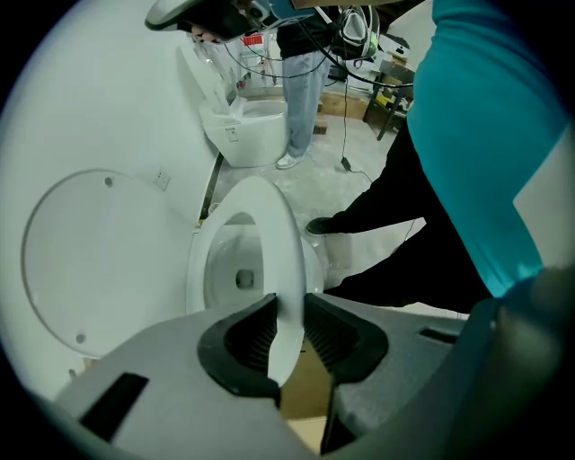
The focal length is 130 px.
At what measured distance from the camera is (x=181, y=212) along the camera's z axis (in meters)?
0.621

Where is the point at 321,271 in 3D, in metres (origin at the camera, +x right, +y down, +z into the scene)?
(0.098, 0.122, 0.388)

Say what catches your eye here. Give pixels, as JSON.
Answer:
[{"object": "seat", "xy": [279, 243]}]

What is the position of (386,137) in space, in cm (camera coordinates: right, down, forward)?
(117.1, -110.5, 121.7)

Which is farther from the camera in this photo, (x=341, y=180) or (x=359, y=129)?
(x=359, y=129)

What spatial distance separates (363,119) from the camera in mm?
1326

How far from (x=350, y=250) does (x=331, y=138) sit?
43.09 inches

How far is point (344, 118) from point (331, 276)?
179.3 centimetres

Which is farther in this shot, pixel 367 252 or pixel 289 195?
pixel 289 195

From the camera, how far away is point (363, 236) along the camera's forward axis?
0.832 m

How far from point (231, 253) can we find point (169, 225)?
0.240 metres

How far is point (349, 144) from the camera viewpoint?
44.86 inches

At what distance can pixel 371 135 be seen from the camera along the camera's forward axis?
1217mm

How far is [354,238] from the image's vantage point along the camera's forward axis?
828 millimetres

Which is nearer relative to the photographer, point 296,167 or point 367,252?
point 367,252

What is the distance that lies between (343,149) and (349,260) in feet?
3.294

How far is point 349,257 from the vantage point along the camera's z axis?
0.790 metres

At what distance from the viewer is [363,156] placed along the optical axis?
1083 mm
